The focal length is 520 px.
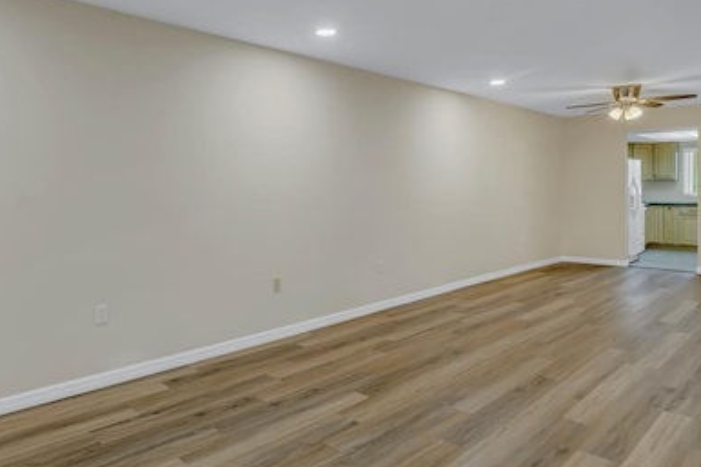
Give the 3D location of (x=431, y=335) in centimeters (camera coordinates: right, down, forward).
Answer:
(66, 86, 451)

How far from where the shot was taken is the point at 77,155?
3.05 metres

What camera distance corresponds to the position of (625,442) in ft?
8.86

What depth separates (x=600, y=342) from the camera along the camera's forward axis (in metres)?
4.37

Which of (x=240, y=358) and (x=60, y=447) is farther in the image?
(x=240, y=358)

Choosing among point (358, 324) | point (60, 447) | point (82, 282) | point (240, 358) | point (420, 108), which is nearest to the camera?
point (60, 447)

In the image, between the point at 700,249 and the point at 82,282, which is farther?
the point at 700,249

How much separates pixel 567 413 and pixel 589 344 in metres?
1.48

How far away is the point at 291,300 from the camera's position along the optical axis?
445 cm

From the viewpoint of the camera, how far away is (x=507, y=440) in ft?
8.74

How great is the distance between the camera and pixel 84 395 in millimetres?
3073

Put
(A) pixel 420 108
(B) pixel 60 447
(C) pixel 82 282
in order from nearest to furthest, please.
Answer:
(B) pixel 60 447
(C) pixel 82 282
(A) pixel 420 108

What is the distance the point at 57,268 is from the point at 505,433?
2665 mm

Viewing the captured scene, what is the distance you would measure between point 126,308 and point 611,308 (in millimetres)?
4663

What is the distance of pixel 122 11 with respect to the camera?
3230 millimetres

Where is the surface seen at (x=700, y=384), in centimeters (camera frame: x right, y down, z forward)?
(215, 94, 352)

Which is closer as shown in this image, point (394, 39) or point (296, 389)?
point (296, 389)

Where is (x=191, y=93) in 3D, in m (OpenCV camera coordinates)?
(-1.15, -1.00, 3.66)

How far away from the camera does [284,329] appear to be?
438 cm

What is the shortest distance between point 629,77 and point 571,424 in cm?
423

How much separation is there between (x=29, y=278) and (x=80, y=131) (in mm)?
932

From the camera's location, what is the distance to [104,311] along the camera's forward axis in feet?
10.5

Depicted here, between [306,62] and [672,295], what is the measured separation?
4830 millimetres
